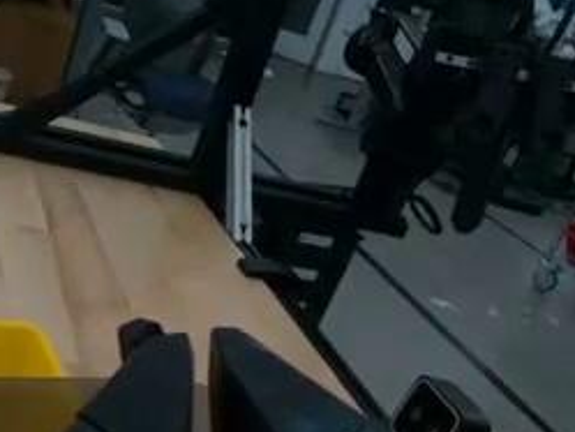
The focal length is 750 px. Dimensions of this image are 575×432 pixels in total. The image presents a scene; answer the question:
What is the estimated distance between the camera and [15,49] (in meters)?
2.216

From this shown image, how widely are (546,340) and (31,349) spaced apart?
316.9cm

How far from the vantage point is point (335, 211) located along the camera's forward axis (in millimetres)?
844

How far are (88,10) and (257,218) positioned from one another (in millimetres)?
1720

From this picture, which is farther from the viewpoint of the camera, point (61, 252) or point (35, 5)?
point (35, 5)

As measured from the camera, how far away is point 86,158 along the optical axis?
74.8cm

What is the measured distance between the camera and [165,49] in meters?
0.762

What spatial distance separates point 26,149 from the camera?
28.23 inches

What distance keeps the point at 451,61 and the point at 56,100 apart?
0.389 meters

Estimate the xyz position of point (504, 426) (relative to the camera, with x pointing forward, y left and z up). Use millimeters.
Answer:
(2437, -647, -646)

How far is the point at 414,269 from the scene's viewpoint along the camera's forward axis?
3467 mm

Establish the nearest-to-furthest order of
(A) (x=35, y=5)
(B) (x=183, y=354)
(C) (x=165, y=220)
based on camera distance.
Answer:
(B) (x=183, y=354) → (C) (x=165, y=220) → (A) (x=35, y=5)

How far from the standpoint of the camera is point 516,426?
2473 millimetres

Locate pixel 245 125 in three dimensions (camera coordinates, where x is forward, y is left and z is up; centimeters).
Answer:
(77.6, 4.5, 9.2)

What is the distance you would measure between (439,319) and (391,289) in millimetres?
217

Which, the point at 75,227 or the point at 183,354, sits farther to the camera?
the point at 75,227

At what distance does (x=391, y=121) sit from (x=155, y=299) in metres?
0.374

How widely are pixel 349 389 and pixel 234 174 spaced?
0.279 m

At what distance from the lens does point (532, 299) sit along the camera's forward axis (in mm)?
3668

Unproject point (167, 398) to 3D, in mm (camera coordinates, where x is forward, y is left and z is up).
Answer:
(78, 13, -19)

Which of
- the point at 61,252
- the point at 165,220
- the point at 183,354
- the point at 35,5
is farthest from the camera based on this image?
the point at 35,5

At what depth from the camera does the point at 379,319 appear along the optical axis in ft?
9.247
